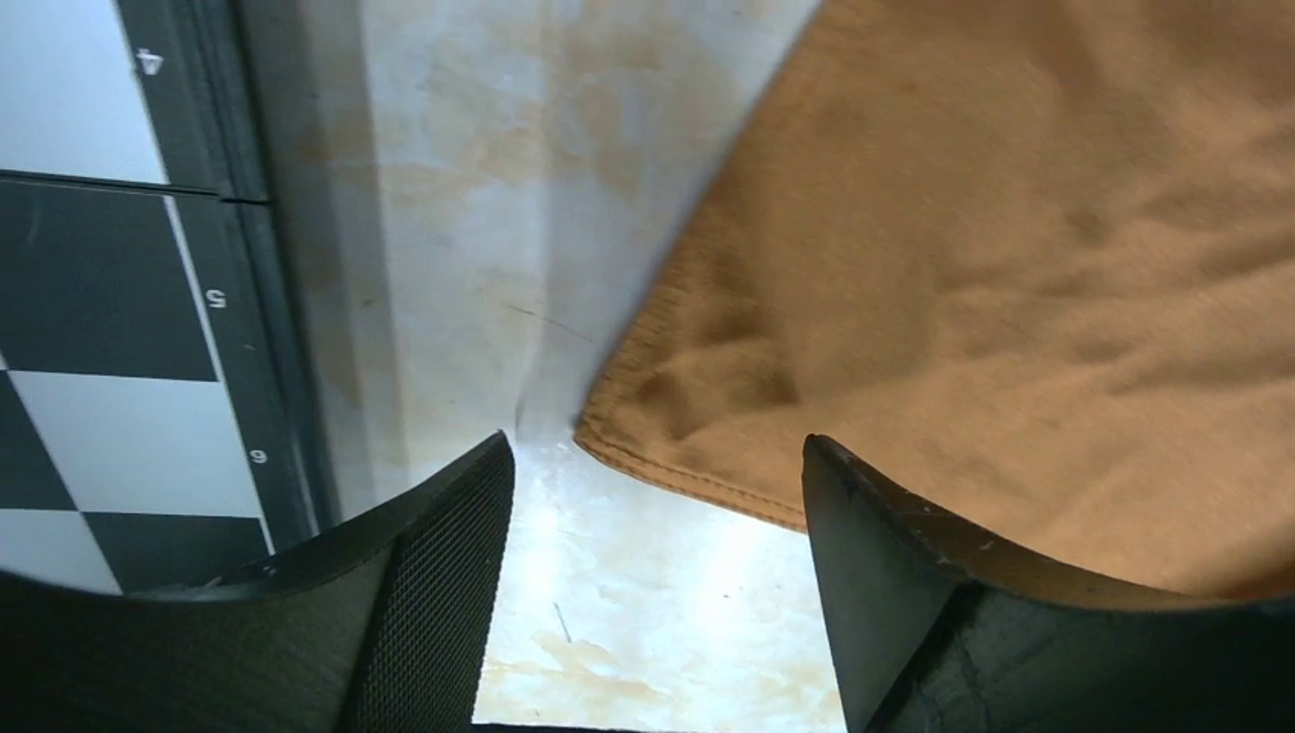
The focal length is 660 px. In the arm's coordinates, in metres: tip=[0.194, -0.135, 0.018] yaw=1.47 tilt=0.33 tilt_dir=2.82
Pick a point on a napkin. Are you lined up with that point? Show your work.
Napkin: pixel (993, 275)
Where the gripper would land: (655, 428)
Offset right in the image ≈ 0.071 m
Offset up in the image ≈ 0.038 m
Image right, in the arm's axes = (cos(yaw), sin(yaw)) = (cos(1.47), sin(1.47)) = (0.101, 0.995)
Image up, in the arm's axes = (-sin(yaw), cos(yaw)) = (-0.995, 0.101)
Move = offset right · image right + offset up · image up = 0.071 · (0.101, 0.995) + 0.038 · (-0.995, 0.101) = (-0.031, 0.074) m
Goal = tip + move = (0.194, -0.135) + (-0.031, 0.074) = (0.163, -0.061) m
Length of the move = √((-0.031)² + 0.074²) = 0.080 m
Lined up (within 0.02 m)? 0.080 ≥ 0.02, so no
